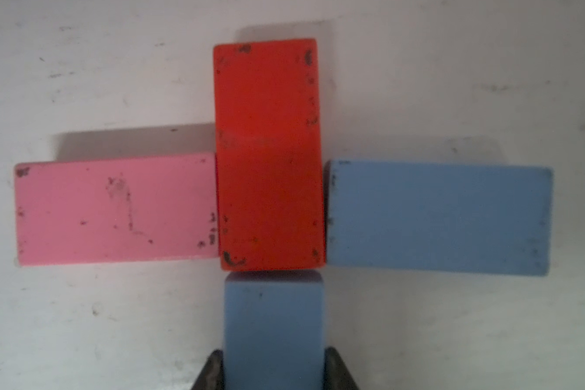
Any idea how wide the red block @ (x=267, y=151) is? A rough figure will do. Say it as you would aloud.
Three centimetres

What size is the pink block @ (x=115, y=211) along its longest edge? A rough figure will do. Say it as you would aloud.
Six centimetres

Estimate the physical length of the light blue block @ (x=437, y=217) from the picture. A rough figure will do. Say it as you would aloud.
Six centimetres

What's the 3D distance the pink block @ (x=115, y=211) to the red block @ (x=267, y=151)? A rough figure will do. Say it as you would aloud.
Five centimetres

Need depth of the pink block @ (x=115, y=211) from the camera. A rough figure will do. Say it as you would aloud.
Eight centimetres

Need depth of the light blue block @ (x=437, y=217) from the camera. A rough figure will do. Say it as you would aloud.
Eight centimetres

